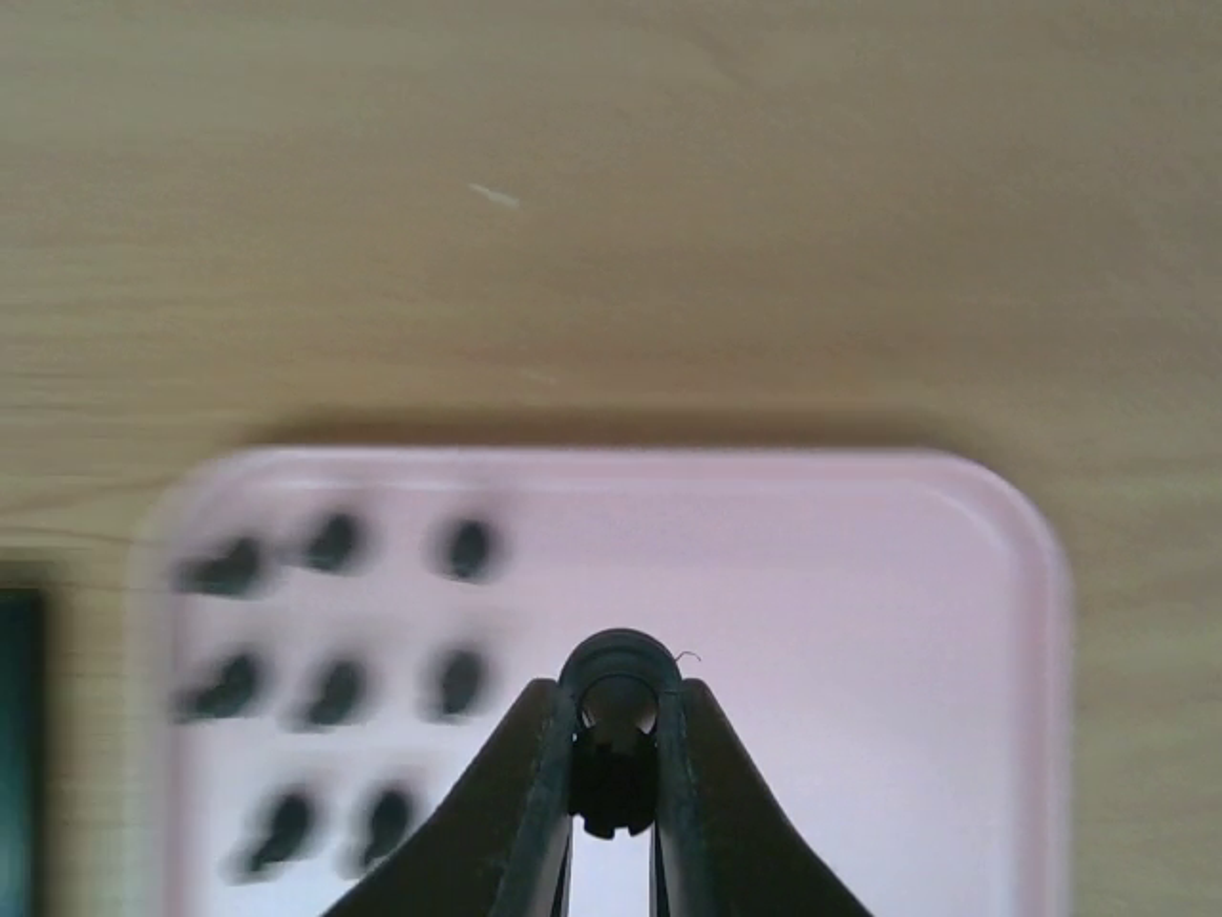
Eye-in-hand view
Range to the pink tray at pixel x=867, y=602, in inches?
I'd say 7 inches.
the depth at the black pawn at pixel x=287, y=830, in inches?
The depth is 7 inches.
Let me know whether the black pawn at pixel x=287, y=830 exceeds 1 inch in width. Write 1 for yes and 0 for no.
0
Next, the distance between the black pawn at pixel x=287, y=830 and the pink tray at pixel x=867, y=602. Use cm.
roughly 16 centimetres
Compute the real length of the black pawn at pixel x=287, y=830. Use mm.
Somewhere around 25 millimetres.
